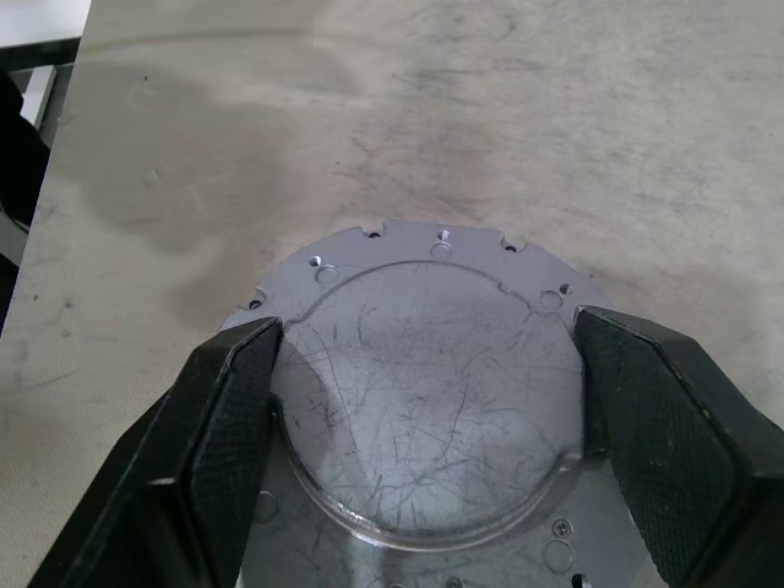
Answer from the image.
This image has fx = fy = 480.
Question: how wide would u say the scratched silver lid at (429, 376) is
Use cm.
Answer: About 7.2 cm, judging by the image.

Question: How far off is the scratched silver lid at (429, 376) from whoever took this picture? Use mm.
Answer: It's about 92 mm away.

